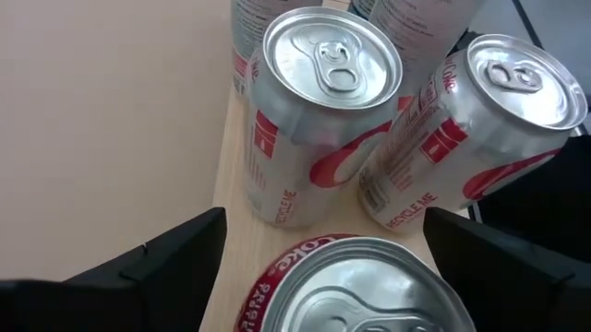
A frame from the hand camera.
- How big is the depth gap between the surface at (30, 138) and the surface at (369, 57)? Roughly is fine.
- approx. 0.12 meters
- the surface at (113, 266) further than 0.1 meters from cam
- no
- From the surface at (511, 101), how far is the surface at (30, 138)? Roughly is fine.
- approx. 0.35 meters
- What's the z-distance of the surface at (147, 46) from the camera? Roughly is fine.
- approx. 0.34 meters
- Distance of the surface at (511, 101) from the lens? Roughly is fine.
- approx. 0.13 meters
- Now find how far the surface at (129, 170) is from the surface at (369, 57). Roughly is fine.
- approx. 0.23 meters
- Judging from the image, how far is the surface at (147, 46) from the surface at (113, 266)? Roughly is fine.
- approx. 0.34 meters
